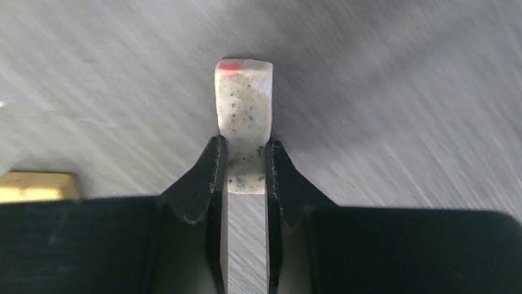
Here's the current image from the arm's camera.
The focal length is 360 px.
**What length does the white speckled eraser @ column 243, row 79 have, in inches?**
approx. 2.2 in

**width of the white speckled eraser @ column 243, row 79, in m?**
approx. 0.019 m

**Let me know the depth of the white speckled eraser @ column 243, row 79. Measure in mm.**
approx. 127 mm

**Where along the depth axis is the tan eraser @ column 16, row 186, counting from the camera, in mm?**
approx. 160 mm

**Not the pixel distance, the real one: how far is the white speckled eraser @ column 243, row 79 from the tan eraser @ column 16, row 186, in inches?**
approx. 4.6 in

